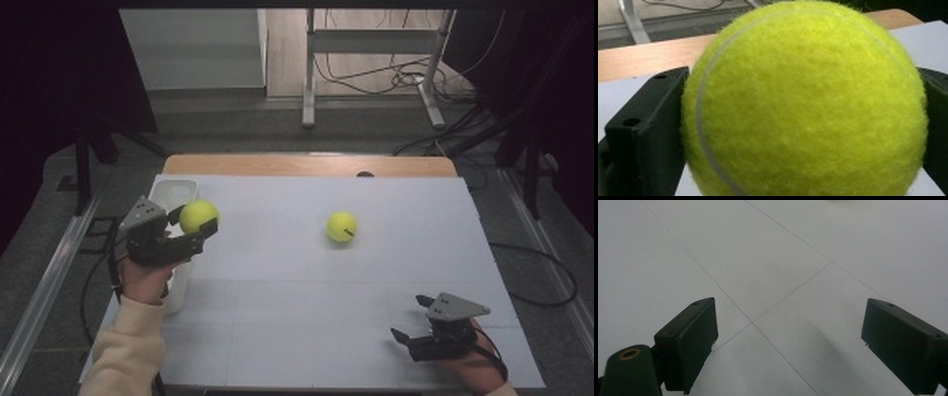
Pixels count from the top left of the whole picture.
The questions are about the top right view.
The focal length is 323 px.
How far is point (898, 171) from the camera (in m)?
0.084
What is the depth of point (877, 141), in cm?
8.0
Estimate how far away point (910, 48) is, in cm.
55.2
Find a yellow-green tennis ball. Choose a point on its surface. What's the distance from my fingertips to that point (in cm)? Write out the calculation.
Where the fingertips would meet: pixel (793, 103), depth ≈ 10.8 cm
Yellow-green tennis ball: pixel (802, 121), depth ≈ 7.7 cm
Forward = object depth − fingertip depth = 7.7 − 10.8 = -3.1 cm
Right of the fingertips ≈ 0.1 cm
Down from the fingertips ≈ 0.5 cm
Distance = √(forward² + right² + down²) = √((-3.1)² + 0.1² + 0.5²) = 3.1 cm
